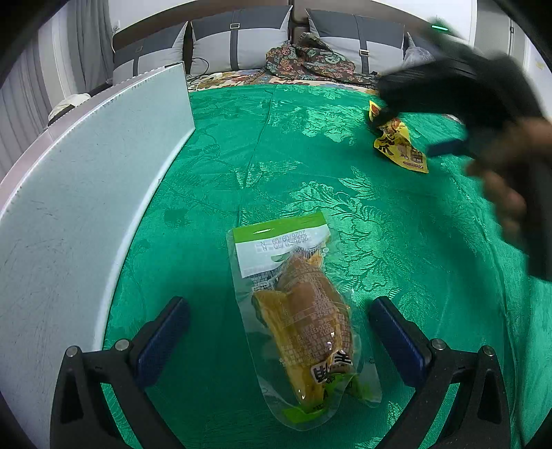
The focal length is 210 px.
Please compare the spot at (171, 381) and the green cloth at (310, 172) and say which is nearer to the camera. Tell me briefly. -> The spot at (171, 381) is closer.
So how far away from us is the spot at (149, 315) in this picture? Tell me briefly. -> About 10.6 cm from the camera.
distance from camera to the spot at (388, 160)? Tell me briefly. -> 20.1 cm, roughly.
